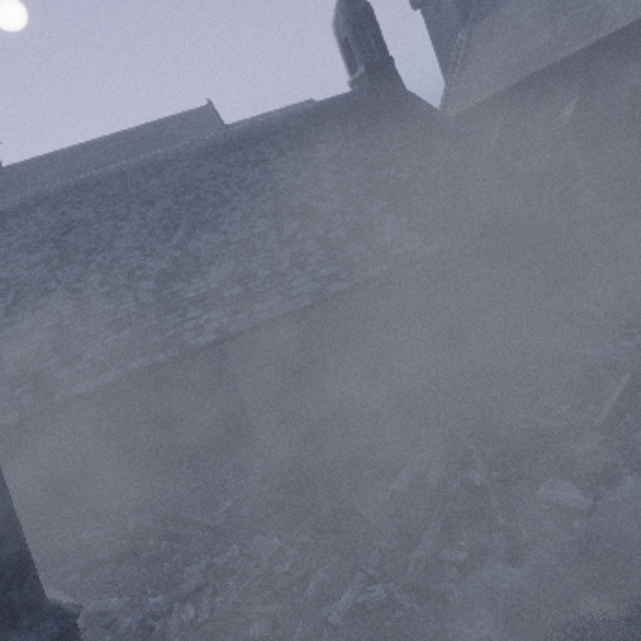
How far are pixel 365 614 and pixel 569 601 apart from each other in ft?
7.70

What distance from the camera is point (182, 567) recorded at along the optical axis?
10.1 metres

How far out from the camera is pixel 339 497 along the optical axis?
10109 millimetres

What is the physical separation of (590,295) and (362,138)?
358 inches

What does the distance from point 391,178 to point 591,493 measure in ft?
40.1

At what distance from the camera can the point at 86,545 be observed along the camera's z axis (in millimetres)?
11841

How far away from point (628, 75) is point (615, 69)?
1.66ft

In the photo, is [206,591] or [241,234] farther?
[241,234]

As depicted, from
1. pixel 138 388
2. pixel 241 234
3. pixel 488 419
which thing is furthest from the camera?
pixel 241 234

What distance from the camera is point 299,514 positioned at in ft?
34.3

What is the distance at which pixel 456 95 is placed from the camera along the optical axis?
27.4 m

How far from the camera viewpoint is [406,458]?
35.9 feet

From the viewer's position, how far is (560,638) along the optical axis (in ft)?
22.1

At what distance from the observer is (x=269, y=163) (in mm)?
19654

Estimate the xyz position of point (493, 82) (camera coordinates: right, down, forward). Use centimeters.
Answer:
(730, -1016, 2431)

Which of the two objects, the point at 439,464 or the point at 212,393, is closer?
the point at 439,464

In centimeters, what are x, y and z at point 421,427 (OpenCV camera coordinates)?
(186, 190, 1181)

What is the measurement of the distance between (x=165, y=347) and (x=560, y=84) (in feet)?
55.0

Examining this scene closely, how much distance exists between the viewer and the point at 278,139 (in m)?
20.6

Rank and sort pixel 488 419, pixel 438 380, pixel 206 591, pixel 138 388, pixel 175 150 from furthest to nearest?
pixel 175 150 → pixel 138 388 → pixel 438 380 → pixel 488 419 → pixel 206 591

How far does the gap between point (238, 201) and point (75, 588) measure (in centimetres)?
1161

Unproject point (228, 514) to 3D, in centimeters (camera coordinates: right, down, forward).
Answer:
(-180, 359, 1200)

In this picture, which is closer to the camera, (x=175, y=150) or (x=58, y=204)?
(x=58, y=204)
